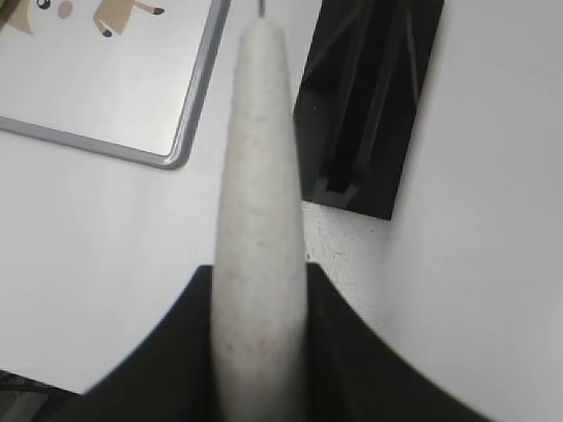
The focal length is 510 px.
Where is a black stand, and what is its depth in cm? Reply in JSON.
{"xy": [364, 73], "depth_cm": 22.0}
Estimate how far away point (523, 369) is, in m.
0.311
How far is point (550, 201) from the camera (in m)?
0.319
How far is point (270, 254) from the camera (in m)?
0.091
